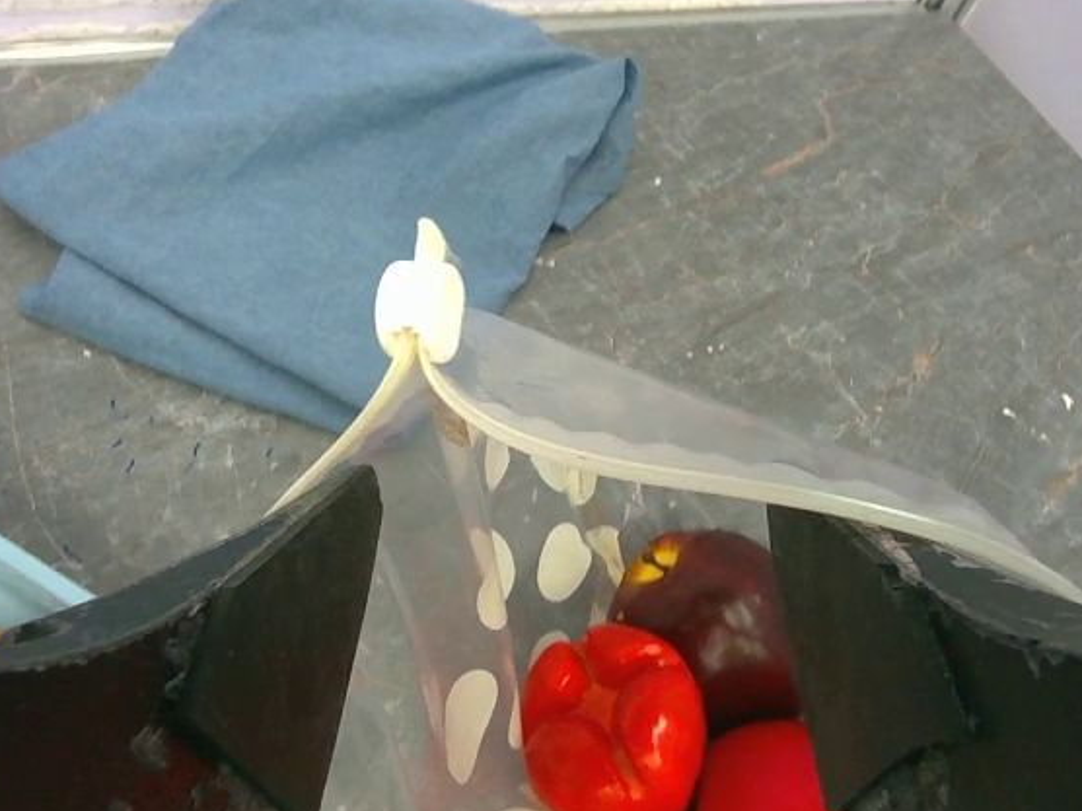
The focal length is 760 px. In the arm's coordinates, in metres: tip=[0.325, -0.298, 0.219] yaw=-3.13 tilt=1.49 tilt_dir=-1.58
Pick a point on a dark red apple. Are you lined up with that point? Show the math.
Dark red apple: at (701, 588)
Going straight down, the gripper lands at: (479, 703)
Error right in the image: about 0.072 m
Error up in the image: about 0.027 m
Image right, in the arm's axes = (cos(yaw), sin(yaw)) = (cos(-3.13), sin(-3.13)) = (-1.000, -0.012)
Image up, in the arm's axes = (-sin(yaw), cos(yaw)) = (0.012, -1.000)
Move = error right * image right + error up * image up = 0.072 * (-1.000, -0.012) + 0.027 * (0.012, -1.000) = (-0.072, -0.028) m
New position = tip + move = (0.325, -0.298) + (-0.072, -0.028) = (0.253, -0.326) m
Length of the move = sqrt((-0.072)^2 + (-0.028)^2) = 0.077 m
Lined up (within 0.02 m)? 0.077 >= 0.02, so no
